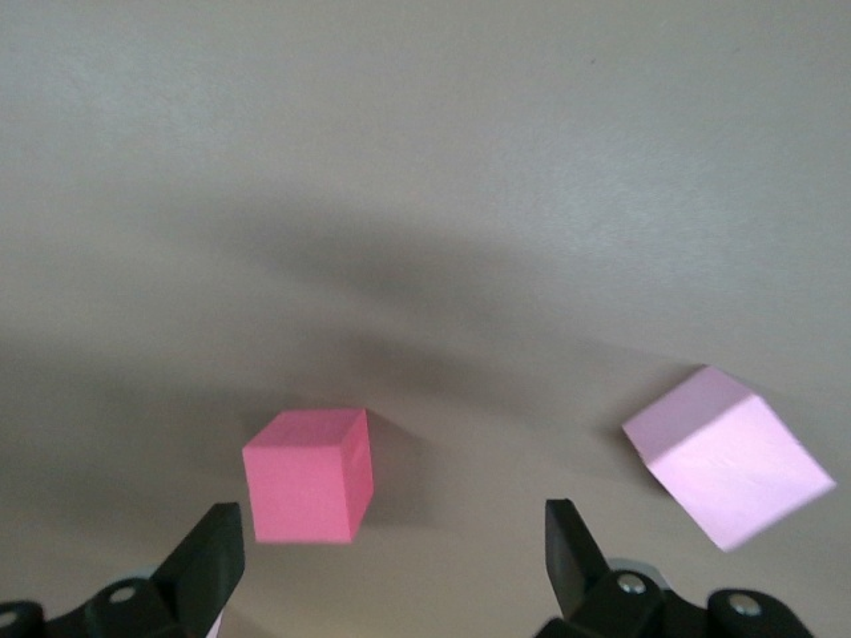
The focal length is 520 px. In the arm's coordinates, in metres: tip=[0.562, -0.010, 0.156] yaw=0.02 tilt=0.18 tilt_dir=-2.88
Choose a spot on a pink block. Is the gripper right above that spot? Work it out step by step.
Pink block: pixel (710, 439)
Going straight down, the gripper lands at: (453, 375)
Error right in the image ≈ 0.133 m
Error up in the image ≈ -0.014 m
Image right, in the arm's axes = (cos(yaw), sin(yaw)) = (cos(0.02), sin(0.02)) = (1.000, 0.020)
Image up, in the arm's axes = (-sin(yaw), cos(yaw)) = (-0.020, 1.000)
Move = error right · image right + error up · image up = 0.133 · (1.000, 0.020) + (-0.014) · (-0.020, 1.000) = (0.133, -0.011) m
Target = tip + move = (0.562, -0.010) + (0.133, -0.011) = (0.695, -0.021) m
Distance to move = √(0.133² + (-0.011)²) = 0.133 m
Lined up (within 0.02 m)? 0.133 ≥ 0.02, so no
